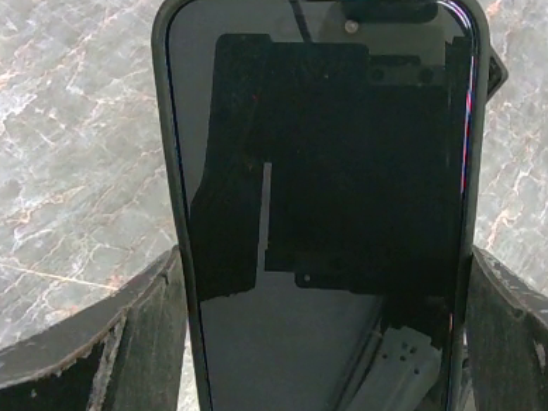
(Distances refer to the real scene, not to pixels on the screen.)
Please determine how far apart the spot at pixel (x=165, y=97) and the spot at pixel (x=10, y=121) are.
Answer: It comes to 0.311 m.
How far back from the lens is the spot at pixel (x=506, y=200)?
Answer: It's roughly 0.509 m from the lens.
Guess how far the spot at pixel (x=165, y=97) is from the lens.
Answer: Depth: 0.131 m.
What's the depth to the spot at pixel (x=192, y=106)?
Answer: 0.131 m.
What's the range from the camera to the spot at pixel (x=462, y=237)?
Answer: The depth is 0.133 m.
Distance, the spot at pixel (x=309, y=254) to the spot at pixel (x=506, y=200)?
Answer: I get 0.427 m.
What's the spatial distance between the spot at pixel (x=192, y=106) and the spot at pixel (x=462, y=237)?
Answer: Close to 0.072 m.
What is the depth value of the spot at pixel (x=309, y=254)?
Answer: Somewhere near 0.140 m.
